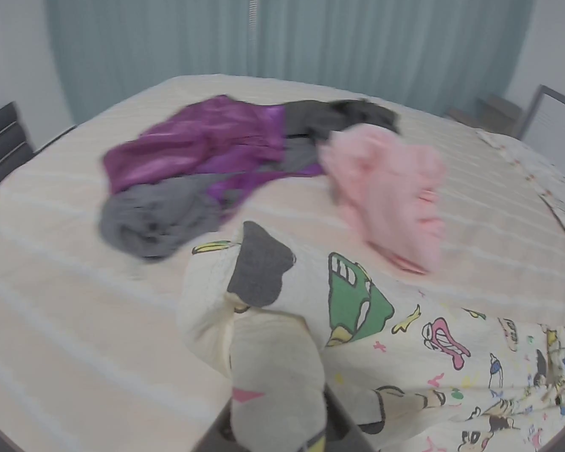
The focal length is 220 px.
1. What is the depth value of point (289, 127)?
The depth is 34.5 cm.
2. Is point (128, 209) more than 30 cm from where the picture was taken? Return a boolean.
False
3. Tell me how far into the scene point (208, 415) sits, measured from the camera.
Looks like 12.0 cm.
